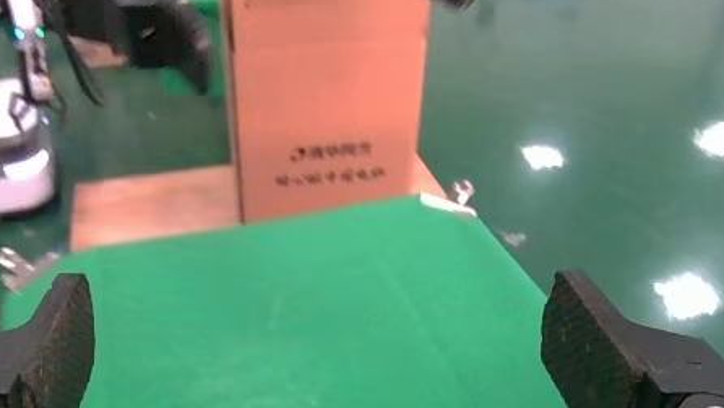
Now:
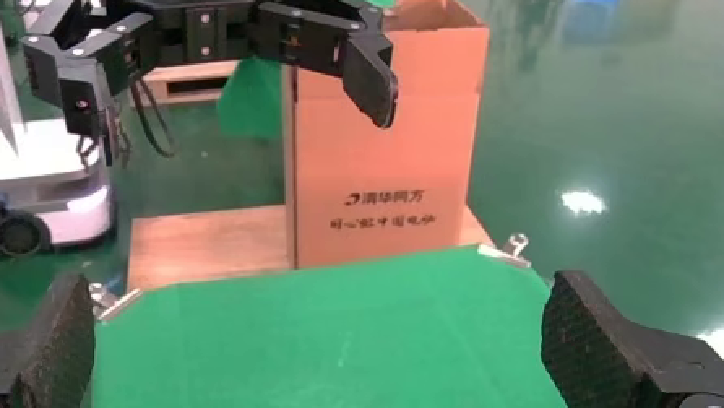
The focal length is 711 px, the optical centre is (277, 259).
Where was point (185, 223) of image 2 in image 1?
[131, 187]
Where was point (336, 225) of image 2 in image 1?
[283, 181]
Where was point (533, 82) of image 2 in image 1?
[487, 33]
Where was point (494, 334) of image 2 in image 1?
[435, 288]
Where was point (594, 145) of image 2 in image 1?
[549, 96]
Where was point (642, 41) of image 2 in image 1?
out of view
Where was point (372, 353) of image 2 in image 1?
[305, 313]
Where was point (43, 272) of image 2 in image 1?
out of view
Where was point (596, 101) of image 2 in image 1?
[551, 52]
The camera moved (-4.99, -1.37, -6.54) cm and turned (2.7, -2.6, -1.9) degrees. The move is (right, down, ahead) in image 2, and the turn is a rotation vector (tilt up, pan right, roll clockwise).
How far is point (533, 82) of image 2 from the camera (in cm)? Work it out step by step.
Match in image 1: (487, 33)
Lens distortion: small
Corrected for the turn = (487, 33) rotated by (-2.7, 2.6, 1.9) degrees = (526, 74)
Parallax in y = 74 - 82 = -8 px, too small to triangulate
Depth ~ 296.9 cm
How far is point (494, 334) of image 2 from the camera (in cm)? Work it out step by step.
Match in image 1: (435, 288)
Lens distortion: small
Corrected for the turn = (435, 288) rotated by (-2.7, 2.6, 1.9) degrees = (468, 328)
Parallax in x = 468 - 494 = -26 px
Pixels from centre = 468 - 277 = 191 px
Depth = (focal length * move right - pixels from centre * move ahead) / parallax = (711 * (-4.99) - 191 * (-6.54)) / (-26) = (-3547.89 - (-1249.14)) / (-26) = -2298.75 / (-26) = 88.4 cm
